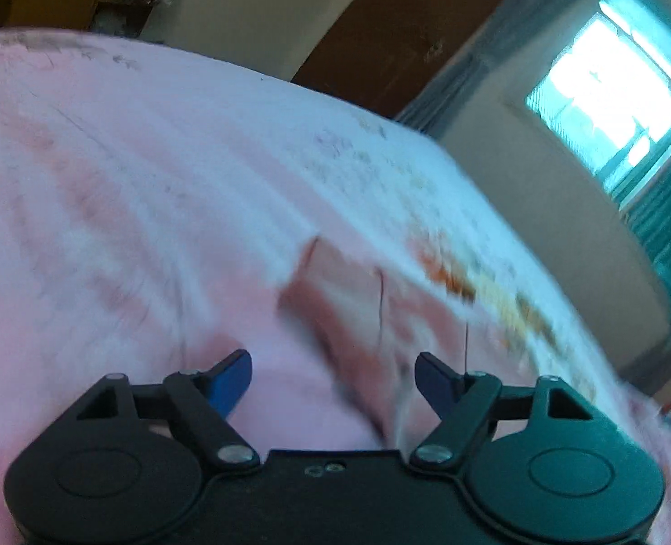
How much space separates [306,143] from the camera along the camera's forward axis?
0.299 m

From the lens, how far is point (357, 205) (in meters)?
0.275

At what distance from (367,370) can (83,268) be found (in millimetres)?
132

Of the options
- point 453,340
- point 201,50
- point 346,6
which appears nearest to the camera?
point 453,340

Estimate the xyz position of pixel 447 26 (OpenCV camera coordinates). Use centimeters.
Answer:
(59.3, -131.8, 137.1)

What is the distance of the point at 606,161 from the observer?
1267mm

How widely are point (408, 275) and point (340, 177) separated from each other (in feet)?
0.358

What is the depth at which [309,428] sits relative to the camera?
119 mm

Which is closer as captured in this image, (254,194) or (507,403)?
(507,403)

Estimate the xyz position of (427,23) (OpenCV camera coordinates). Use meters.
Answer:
(0.499, -1.368, 1.421)

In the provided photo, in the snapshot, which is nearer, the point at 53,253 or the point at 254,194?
the point at 53,253

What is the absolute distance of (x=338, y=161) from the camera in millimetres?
314

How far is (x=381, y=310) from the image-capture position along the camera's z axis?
0.196 m

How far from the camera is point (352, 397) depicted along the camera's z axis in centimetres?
14.3

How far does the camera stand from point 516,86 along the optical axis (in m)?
1.343

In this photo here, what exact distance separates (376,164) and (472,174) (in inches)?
54.33

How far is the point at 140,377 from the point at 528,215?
1725 mm

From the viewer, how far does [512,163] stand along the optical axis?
1441 millimetres

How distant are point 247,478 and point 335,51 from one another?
2196 millimetres

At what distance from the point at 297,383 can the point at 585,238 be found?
1.740 meters

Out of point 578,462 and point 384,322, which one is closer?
point 578,462

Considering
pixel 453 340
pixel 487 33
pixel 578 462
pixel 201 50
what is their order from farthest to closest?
pixel 201 50, pixel 487 33, pixel 453 340, pixel 578 462

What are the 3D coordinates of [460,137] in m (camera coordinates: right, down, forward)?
(0.637, -0.692, 1.540)
